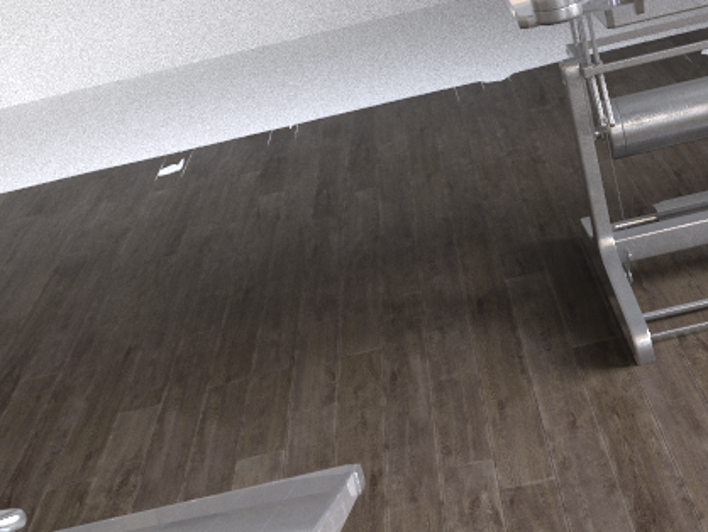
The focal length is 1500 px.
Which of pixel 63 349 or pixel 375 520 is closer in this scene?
pixel 375 520

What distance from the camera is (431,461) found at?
3005mm

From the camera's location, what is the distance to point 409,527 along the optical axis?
2.77 meters

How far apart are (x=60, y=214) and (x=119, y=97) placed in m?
2.10

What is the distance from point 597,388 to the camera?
3.13 metres

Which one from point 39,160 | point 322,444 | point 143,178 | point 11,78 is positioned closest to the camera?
point 322,444

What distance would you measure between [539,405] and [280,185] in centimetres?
236

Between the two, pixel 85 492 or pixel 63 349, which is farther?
pixel 63 349

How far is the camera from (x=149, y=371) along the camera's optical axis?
3880 mm

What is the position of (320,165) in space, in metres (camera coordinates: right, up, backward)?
(-0.12, 0.36, -5.45)

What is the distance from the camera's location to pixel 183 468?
10.7ft

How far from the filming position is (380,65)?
22.6 ft

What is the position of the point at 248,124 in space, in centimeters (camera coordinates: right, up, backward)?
(-44, 59, -638)

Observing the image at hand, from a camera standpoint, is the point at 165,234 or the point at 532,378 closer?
the point at 532,378

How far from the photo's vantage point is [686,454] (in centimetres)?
276

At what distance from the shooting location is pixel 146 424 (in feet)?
11.7

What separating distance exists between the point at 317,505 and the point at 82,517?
1873mm

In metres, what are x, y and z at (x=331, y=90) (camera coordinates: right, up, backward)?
(-0.10, 0.77, -6.62)

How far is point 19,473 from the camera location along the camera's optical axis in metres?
3.48

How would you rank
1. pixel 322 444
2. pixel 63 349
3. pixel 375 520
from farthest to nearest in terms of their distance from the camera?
pixel 63 349 > pixel 322 444 > pixel 375 520

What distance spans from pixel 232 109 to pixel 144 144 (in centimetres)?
47

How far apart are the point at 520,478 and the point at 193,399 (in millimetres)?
1065

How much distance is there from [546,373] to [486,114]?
7.95 ft
